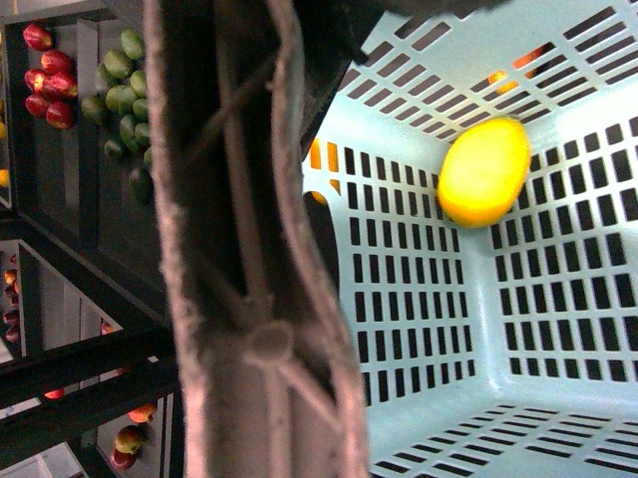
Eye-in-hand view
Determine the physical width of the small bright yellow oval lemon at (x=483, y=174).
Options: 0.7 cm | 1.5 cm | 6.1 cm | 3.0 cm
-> 6.1 cm
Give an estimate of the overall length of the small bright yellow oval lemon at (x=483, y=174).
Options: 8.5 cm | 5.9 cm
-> 8.5 cm
